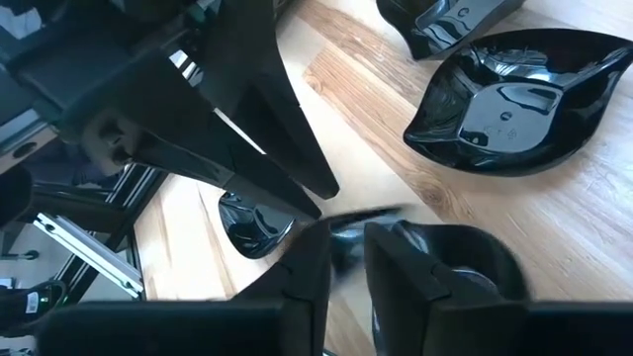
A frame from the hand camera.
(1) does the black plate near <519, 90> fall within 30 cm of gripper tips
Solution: Yes.
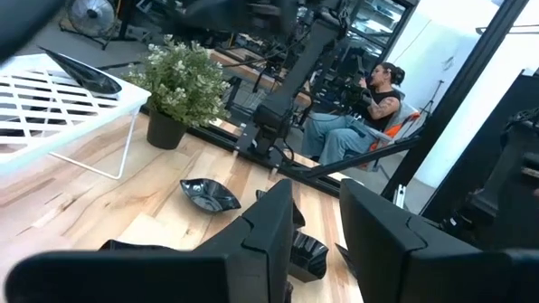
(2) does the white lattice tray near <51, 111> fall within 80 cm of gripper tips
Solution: Yes.
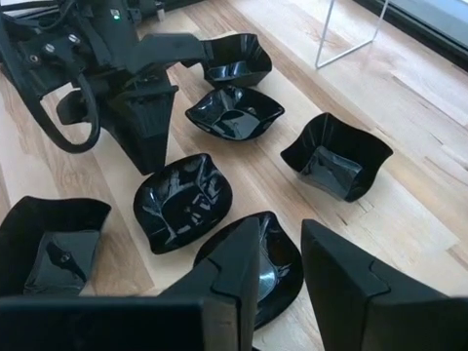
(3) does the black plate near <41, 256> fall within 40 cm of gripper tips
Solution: Yes.
